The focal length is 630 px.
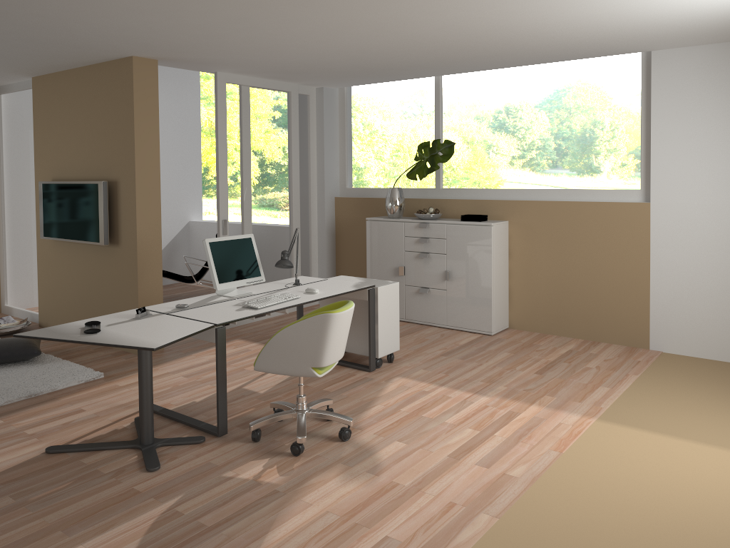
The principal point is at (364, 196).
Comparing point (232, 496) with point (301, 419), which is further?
point (301, 419)

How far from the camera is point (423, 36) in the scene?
4804 mm

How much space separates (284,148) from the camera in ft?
23.4

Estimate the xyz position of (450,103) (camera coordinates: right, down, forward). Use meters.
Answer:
(0.92, -1.01, 6.81)

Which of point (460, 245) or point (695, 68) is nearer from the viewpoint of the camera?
point (695, 68)

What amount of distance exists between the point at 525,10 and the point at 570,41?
3.84 ft

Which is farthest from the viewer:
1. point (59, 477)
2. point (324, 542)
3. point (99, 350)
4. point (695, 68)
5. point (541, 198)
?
point (541, 198)

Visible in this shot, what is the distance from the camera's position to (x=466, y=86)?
6.69 m

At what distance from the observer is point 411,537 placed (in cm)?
273

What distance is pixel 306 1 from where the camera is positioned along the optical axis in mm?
3786

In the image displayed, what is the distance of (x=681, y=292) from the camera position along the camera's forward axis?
5.39 metres

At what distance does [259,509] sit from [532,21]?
3.46m

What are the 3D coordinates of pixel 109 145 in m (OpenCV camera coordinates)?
(-2.33, -0.47, 5.72)

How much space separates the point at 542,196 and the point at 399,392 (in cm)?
266

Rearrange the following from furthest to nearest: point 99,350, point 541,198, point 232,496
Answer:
point 541,198, point 99,350, point 232,496

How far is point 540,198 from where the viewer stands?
6.22m

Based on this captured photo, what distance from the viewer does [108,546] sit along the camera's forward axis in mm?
2687

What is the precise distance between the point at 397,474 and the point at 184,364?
259cm

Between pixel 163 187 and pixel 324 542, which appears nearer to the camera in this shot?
pixel 324 542

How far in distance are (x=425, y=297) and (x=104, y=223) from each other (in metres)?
3.19

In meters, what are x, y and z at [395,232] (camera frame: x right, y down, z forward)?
(0.32, 0.39, 6.72)

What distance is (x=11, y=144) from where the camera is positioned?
23.2ft

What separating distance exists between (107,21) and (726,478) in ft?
15.0
